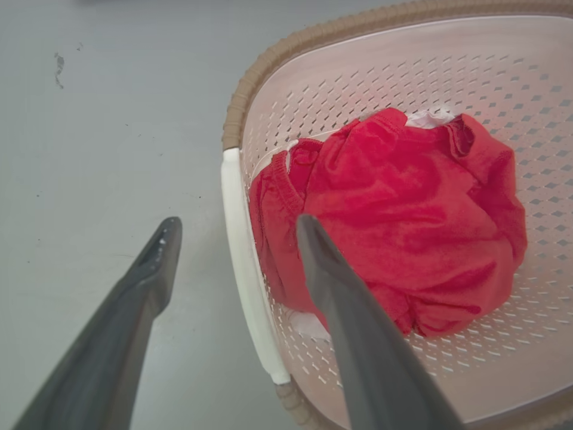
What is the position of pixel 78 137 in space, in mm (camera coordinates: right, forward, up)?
(-199, 256, 74)

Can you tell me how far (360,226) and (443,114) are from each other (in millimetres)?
128

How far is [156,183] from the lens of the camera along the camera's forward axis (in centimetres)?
26.3

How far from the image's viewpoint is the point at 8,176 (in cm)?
24.1

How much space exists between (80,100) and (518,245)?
415 mm

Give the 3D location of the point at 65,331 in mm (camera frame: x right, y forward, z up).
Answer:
(-194, 237, -103)

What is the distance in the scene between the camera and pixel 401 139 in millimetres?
270

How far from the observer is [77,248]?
247 millimetres

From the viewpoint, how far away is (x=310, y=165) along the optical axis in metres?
0.27

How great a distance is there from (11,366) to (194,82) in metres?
0.31

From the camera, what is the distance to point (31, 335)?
23.4 centimetres

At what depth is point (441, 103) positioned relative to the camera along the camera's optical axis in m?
0.27

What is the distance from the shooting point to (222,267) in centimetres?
26.0

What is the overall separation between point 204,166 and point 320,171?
10.7 centimetres

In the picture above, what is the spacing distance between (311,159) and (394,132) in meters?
0.08

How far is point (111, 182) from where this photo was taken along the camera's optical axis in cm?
25.7

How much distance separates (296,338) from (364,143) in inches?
6.73

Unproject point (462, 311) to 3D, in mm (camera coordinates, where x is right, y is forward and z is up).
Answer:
(130, 236, -71)
